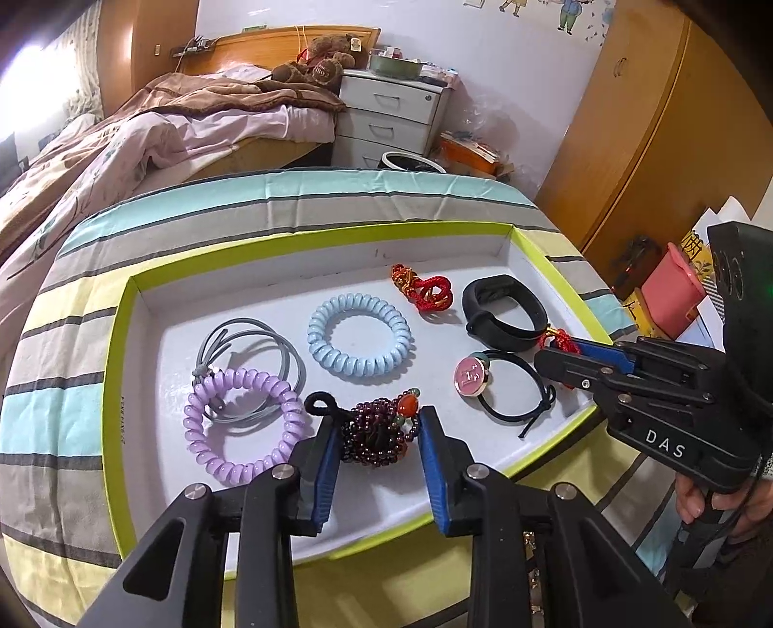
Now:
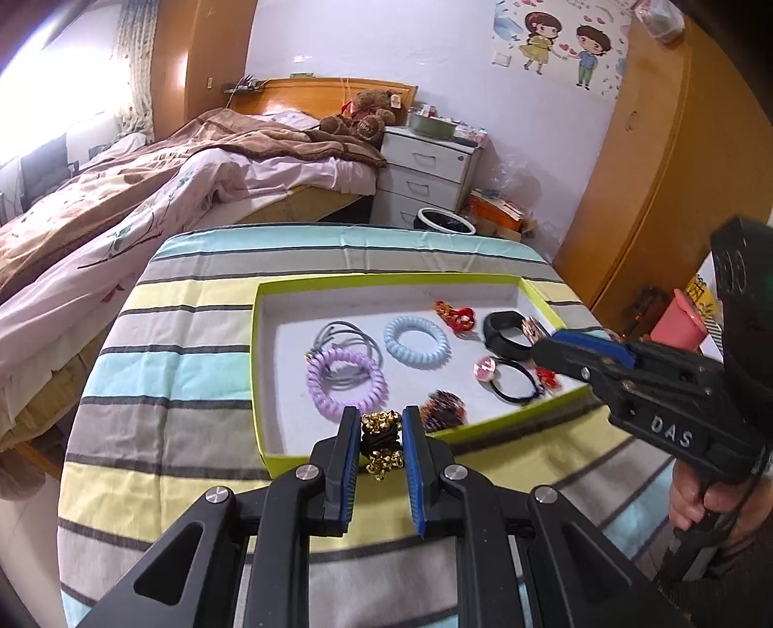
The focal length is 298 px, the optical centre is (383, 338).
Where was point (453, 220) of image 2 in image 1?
[421, 163]
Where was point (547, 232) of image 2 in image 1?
[525, 176]
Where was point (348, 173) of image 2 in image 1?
[302, 121]
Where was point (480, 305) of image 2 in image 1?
[458, 266]
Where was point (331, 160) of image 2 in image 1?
[282, 108]
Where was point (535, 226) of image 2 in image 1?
[511, 170]
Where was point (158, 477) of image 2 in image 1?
[65, 560]
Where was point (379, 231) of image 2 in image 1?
[320, 174]
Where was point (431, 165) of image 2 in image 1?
[395, 107]
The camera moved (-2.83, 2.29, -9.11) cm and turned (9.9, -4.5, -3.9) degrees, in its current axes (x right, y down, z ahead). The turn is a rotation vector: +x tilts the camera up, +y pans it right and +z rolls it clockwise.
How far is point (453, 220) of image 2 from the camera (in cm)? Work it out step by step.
Match in image 1: (421, 163)
Lens distortion: too large to triangulate
Estimated depth: about 119.0 cm
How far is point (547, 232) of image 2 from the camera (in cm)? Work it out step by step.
Match in image 1: (525, 176)
Lens distortion: too large to triangulate
Estimated depth: about 145.5 cm
